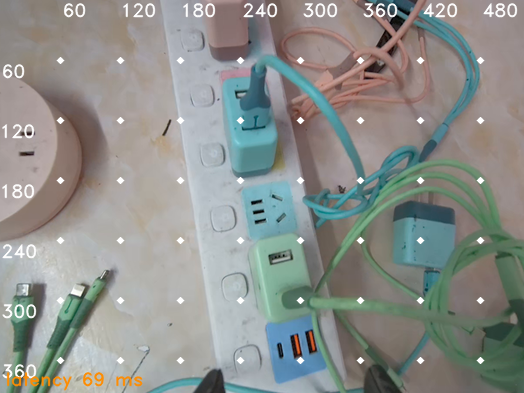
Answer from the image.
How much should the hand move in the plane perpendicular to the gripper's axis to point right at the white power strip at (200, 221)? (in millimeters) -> Relative to where the gripper currently aims, the white power strip at (200, 221) lies 64mm left and 2mm up.
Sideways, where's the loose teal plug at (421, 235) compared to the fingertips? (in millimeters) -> The lateral offset of the loose teal plug at (421, 235) from the gripper fingertips is 93mm right.
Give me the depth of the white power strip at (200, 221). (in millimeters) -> From the lens, the white power strip at (200, 221) is about 190mm away.
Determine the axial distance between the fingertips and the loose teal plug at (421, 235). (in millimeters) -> To be level with the loose teal plug at (421, 235), the gripper must still advance 129mm.
